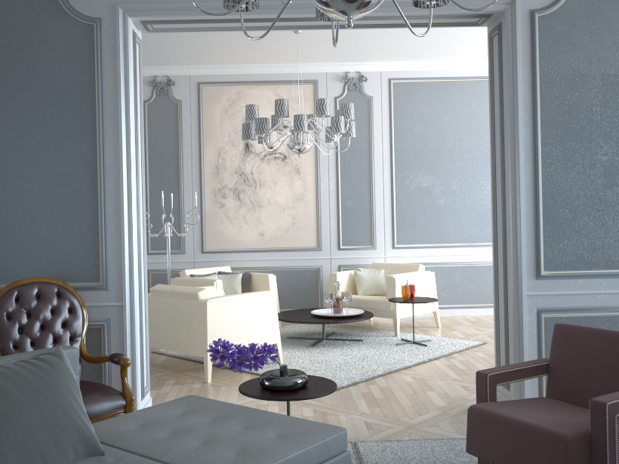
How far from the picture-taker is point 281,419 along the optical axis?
7.97ft

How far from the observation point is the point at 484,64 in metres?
7.25

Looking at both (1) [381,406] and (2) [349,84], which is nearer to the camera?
(1) [381,406]

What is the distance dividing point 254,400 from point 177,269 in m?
3.33

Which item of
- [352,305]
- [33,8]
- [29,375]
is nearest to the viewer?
[29,375]

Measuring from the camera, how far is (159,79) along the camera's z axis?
7104mm

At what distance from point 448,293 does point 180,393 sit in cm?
386

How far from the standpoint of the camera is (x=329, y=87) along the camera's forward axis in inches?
283

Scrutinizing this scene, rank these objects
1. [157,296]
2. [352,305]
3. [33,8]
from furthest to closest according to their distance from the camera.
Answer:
1. [352,305]
2. [157,296]
3. [33,8]

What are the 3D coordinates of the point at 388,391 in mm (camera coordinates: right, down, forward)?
(491, 997, 4211)

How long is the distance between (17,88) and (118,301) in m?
1.25

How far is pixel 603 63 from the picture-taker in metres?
3.63

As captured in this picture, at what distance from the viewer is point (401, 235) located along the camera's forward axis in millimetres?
7264

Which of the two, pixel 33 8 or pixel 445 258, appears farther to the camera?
pixel 445 258

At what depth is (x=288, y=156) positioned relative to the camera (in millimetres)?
7189

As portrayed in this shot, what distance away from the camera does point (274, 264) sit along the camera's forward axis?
7.20 meters

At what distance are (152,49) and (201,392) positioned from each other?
3.55 m

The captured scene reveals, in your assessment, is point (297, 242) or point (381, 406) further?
point (297, 242)

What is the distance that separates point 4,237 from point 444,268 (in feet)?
16.1

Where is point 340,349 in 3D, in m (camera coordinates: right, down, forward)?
(0.26, 0.96, 5.51)

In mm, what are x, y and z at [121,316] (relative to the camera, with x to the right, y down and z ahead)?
(-995, 448, 3528)

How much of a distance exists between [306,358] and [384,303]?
1.24 meters

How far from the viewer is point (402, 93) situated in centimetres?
723
